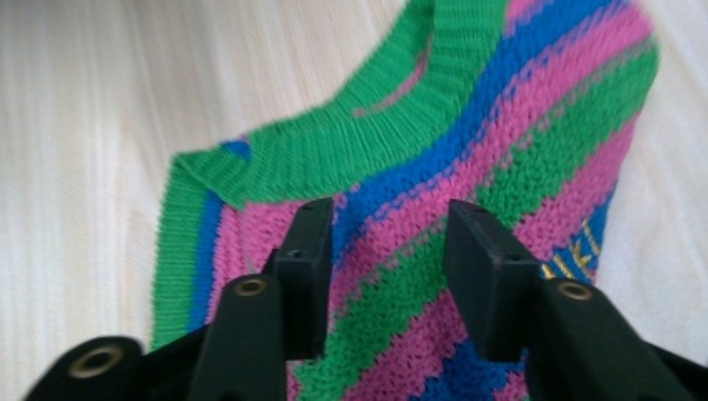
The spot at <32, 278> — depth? About 15.0 centimeters
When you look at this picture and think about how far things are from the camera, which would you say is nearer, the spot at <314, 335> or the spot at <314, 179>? The spot at <314, 335>
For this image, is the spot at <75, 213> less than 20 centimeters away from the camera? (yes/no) Yes
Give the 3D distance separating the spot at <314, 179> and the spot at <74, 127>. About 12.6 centimeters
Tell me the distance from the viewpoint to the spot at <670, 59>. About 14.0 centimeters
